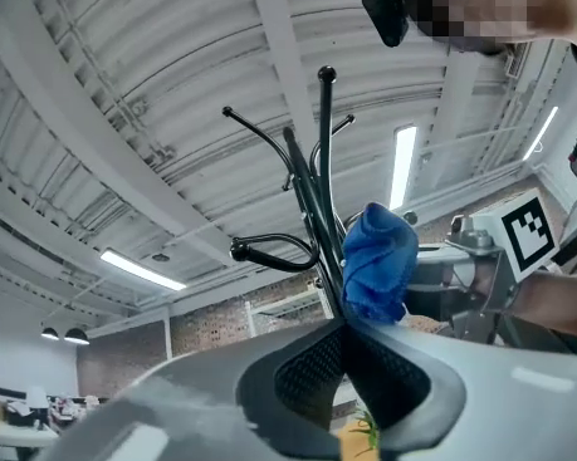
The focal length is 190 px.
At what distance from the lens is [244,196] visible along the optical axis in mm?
2326

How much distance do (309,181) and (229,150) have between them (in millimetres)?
1726

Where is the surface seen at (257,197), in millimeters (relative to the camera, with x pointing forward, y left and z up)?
(2382, 394, 399)

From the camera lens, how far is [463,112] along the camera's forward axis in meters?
1.29

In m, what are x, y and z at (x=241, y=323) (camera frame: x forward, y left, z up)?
(2.976, 0.794, -1.479)

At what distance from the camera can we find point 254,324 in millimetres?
2366

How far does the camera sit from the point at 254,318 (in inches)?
94.45

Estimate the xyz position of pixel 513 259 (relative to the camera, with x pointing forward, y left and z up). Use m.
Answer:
(0.077, -0.163, -0.024)

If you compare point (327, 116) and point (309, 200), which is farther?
point (309, 200)

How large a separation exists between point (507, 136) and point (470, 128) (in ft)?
2.72

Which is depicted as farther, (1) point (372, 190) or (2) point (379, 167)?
(1) point (372, 190)

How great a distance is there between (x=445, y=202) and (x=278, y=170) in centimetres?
289.1

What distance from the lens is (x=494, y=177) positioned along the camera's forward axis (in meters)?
2.16

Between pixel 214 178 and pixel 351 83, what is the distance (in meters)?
1.66

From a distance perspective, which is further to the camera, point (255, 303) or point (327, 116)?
point (255, 303)

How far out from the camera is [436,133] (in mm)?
1769

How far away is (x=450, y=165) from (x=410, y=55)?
208.9 cm

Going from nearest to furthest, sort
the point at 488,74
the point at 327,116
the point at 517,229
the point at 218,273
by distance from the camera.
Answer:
the point at 517,229
the point at 327,116
the point at 488,74
the point at 218,273

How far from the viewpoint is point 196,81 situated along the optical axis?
4.039 feet

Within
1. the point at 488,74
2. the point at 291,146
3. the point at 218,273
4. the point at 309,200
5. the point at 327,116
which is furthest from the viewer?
the point at 218,273

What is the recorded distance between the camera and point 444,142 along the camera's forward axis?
1.58 m

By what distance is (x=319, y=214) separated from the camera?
284 millimetres

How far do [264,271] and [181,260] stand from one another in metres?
1.32
